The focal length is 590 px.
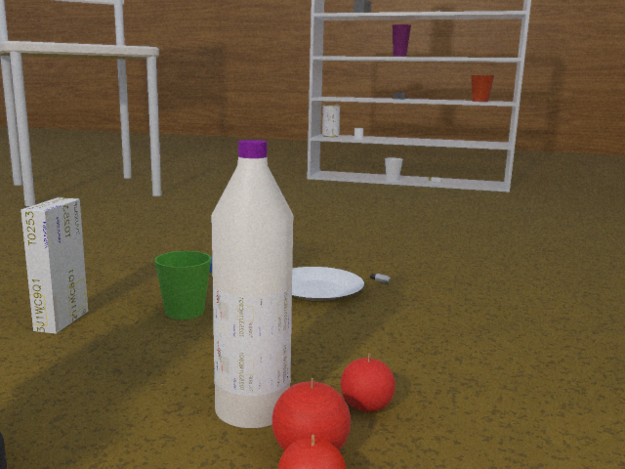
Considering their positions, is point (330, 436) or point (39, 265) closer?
point (330, 436)

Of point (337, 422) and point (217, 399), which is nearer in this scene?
point (337, 422)

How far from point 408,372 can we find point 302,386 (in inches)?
9.33

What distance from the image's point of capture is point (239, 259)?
0.606 meters

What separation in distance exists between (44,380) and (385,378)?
1.403 ft

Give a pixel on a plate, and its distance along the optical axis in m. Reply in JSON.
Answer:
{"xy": [323, 283], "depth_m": 1.111}

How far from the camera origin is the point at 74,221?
901 mm

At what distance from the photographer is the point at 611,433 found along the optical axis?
2.200 ft

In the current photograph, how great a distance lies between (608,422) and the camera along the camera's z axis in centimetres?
69.1

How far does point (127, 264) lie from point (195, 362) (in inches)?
18.76

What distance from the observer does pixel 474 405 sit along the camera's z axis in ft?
2.350

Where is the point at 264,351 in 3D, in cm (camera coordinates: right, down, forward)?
(-5.2, 12.5, 63.4)

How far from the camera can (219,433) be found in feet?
2.109

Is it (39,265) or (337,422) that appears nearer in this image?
(337,422)

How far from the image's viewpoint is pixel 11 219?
1.547 meters

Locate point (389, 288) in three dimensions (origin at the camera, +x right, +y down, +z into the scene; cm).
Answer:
(14.2, 10.1, 110.7)

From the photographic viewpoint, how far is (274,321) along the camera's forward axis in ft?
2.074

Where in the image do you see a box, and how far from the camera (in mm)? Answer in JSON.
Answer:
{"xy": [55, 263], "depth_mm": 858}

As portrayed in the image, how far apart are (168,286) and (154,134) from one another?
1041mm

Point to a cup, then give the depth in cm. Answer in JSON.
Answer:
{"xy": [184, 282], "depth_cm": 91.5}

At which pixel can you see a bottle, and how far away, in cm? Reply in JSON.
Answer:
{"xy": [251, 291], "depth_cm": 61.4}
